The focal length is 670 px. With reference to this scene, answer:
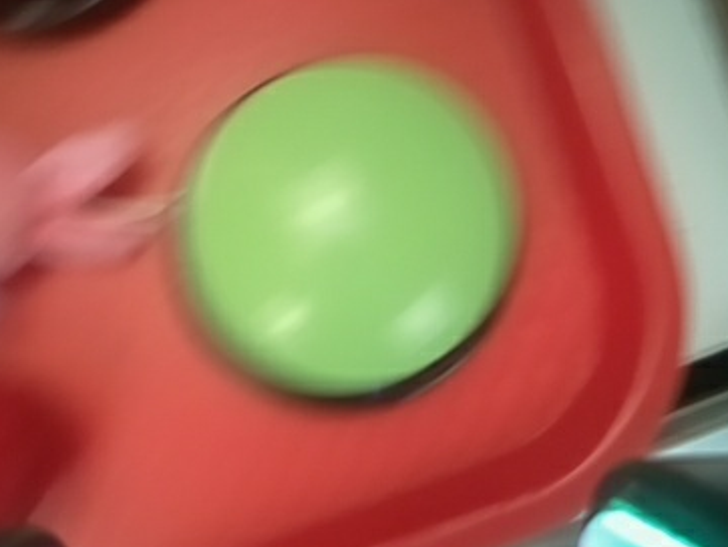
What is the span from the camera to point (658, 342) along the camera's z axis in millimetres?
169

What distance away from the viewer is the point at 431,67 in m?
0.189

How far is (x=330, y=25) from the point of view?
0.616 ft

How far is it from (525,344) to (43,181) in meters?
0.138

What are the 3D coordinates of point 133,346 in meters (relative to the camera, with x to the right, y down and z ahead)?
(-0.062, 0.020, 0.176)

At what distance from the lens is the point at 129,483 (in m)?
0.173

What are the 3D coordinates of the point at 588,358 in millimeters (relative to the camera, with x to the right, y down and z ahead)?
(62, 23, 184)

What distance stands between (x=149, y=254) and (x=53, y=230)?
26 millimetres

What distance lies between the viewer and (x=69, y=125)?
0.602 ft

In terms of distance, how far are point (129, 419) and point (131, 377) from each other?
0.011 meters

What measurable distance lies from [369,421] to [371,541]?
0.032 m

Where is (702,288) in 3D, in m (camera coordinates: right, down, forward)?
(0.095, 0.004, 0.186)

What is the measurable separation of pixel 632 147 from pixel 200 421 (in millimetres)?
133

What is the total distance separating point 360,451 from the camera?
0.178 meters

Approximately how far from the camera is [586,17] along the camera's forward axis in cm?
17.5

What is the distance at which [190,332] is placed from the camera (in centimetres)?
17.7

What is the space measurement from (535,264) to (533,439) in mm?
48

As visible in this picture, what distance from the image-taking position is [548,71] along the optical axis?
18.6 cm
